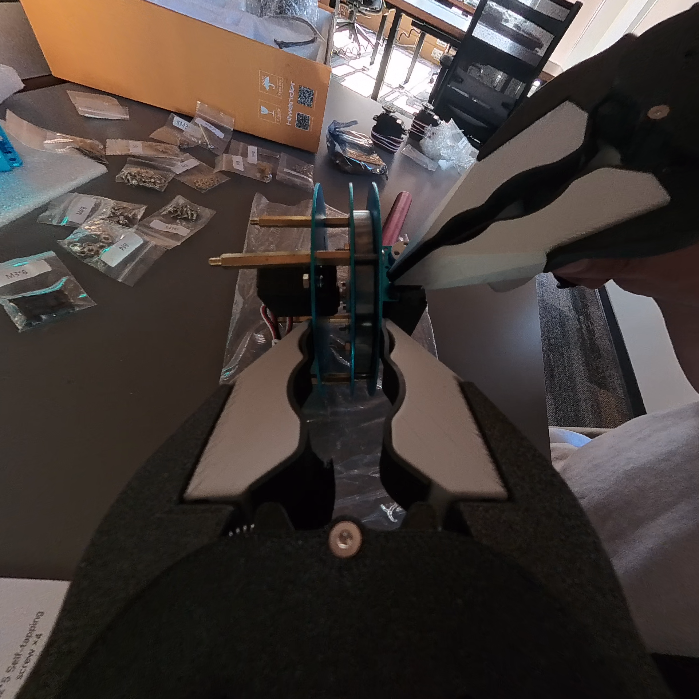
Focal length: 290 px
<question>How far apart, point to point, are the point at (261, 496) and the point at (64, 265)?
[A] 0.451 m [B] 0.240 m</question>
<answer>B</answer>
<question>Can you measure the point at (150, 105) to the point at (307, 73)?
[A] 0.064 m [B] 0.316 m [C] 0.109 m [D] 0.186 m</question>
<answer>D</answer>
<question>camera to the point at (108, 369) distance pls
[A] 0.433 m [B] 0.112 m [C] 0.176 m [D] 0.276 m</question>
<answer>C</answer>
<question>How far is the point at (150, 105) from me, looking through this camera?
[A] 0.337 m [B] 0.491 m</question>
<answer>A</answer>
